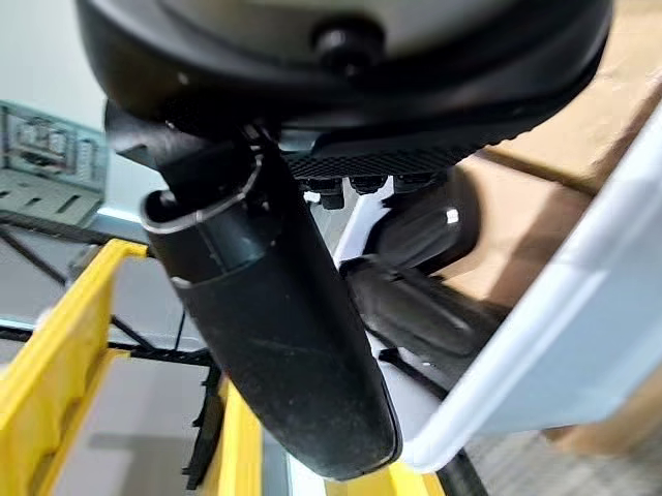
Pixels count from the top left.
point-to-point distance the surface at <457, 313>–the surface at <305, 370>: 13.6 in
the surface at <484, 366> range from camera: 10.7 in
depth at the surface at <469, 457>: 29.0 in
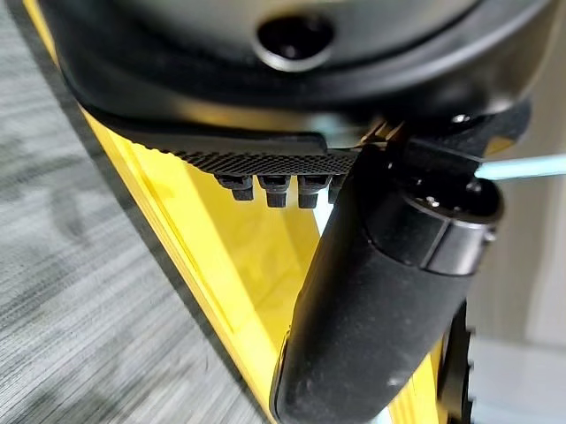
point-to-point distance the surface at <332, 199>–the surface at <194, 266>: 17.7 in
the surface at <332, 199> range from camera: 6.4 in
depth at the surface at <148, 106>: 2.1 in
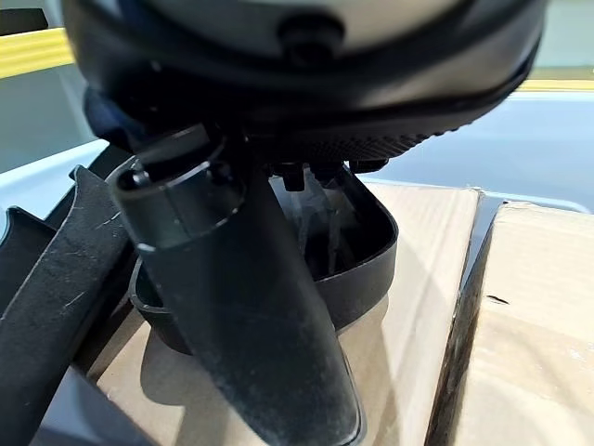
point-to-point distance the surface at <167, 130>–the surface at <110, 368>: 5.8 in
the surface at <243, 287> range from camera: 2.5 in
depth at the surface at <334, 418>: 3.2 in
